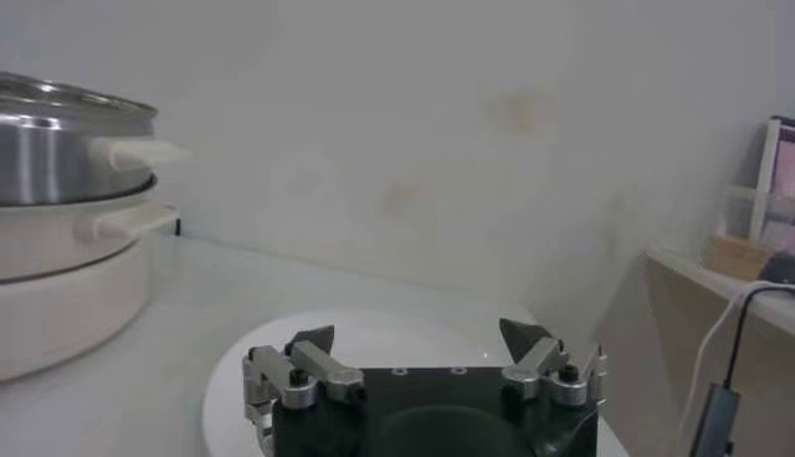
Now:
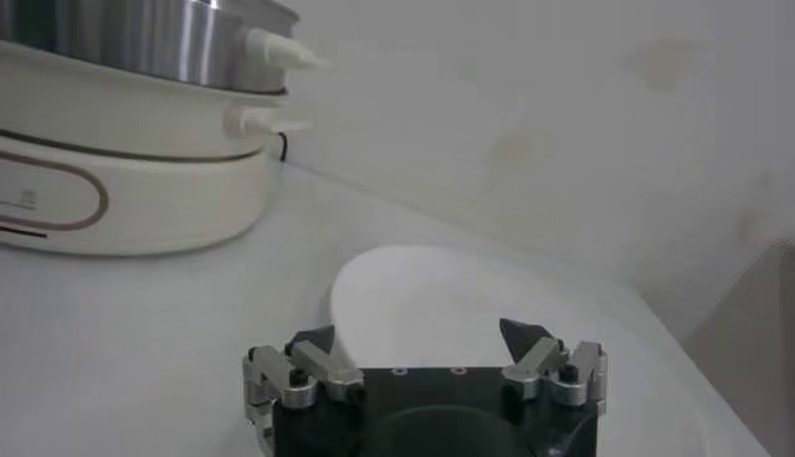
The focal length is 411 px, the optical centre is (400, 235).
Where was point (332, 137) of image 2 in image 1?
[227, 205]
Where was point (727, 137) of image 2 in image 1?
[581, 171]
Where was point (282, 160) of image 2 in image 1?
[178, 235]
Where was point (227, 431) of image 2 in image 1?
out of view
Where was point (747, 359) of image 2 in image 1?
[634, 360]
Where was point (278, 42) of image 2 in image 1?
[124, 150]
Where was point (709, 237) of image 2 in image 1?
[584, 258]
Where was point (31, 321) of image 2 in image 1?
out of view
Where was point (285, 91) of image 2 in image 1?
[152, 183]
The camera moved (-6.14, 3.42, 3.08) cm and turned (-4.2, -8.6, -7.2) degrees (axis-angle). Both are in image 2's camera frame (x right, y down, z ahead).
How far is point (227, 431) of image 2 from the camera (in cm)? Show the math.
In image 1: out of view, so can't triangulate
Depth ≈ 22.5 cm
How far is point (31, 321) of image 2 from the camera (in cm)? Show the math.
In image 1: out of view, so can't triangulate
Depth ≈ 25.5 cm
